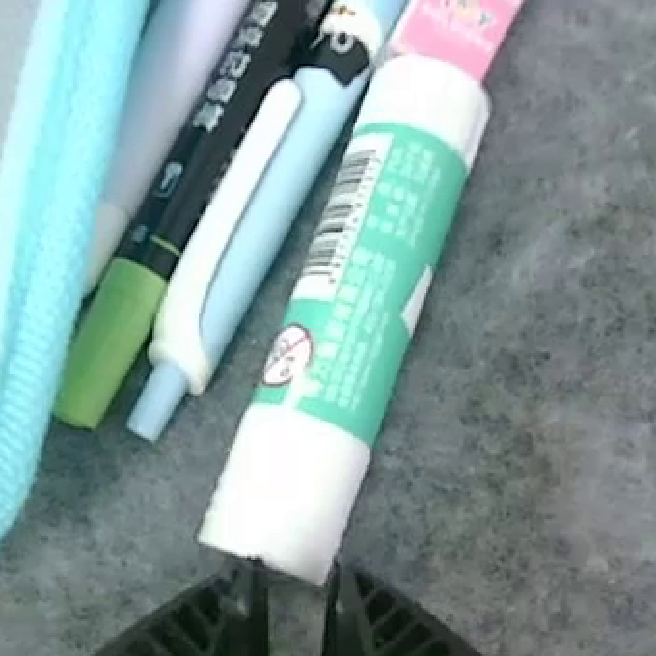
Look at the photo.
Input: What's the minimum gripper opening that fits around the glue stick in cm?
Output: 2.0 centimeters
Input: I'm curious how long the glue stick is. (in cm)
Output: 8.3 centimeters
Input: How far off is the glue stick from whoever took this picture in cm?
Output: 13.1 centimeters
